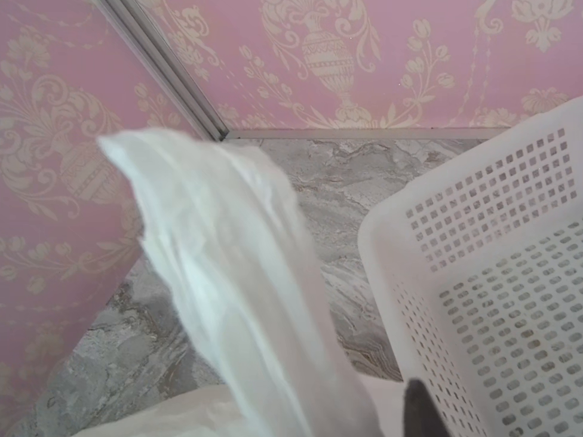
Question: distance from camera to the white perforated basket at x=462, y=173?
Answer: 34.5 centimetres

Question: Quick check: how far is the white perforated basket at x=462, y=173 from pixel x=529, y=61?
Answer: 18.3 centimetres

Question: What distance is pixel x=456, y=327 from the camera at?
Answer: 36.8 centimetres

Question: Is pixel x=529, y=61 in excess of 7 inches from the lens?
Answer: yes

